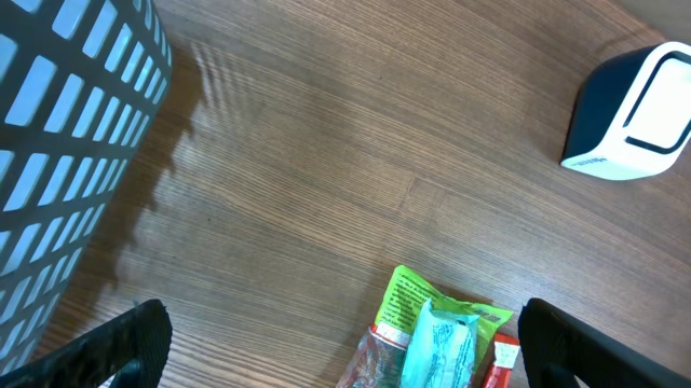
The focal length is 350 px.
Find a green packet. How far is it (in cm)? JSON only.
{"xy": [408, 290], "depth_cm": 33.5}
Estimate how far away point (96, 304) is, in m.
0.305
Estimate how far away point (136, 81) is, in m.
0.226
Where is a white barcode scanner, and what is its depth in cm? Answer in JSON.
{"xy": [629, 129], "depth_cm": 32.3}
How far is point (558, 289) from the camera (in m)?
0.395
